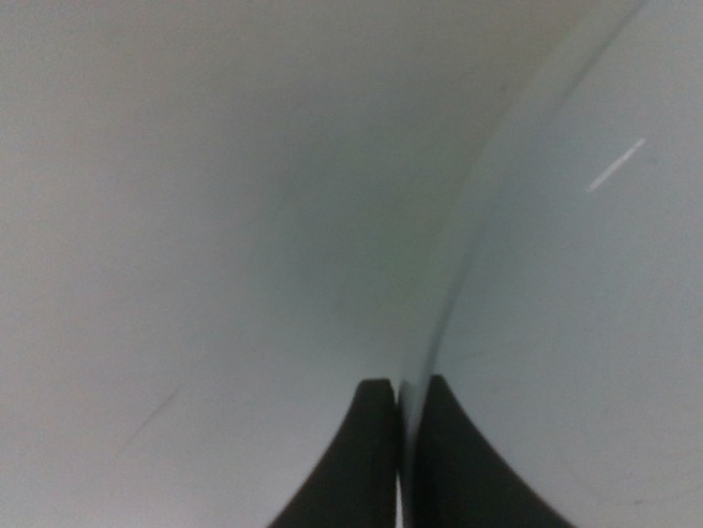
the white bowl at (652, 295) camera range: 0.13 m
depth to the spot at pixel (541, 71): 0.14 m
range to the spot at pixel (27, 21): 0.12 m
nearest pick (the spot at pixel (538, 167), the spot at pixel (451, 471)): the spot at pixel (451, 471)
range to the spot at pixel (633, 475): 0.16 m
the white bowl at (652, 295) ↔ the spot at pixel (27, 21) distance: 0.13 m
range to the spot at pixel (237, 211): 0.14 m
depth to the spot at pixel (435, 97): 0.14 m
